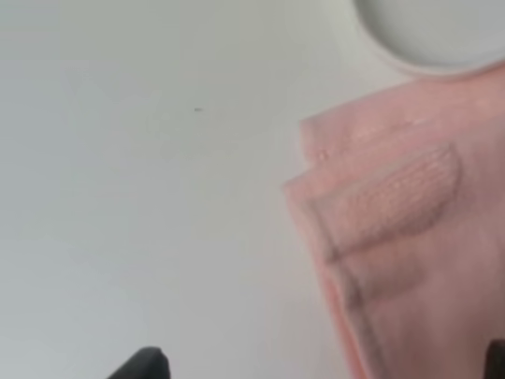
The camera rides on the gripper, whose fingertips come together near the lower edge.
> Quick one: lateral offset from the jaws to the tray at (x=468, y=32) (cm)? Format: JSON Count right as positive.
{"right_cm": 4.8}
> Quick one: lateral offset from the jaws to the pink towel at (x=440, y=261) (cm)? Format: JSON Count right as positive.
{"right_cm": 3.7}
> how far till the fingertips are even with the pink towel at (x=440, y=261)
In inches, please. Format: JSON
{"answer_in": 1.9}
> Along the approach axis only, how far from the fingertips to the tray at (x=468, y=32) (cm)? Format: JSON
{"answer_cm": 8.7}
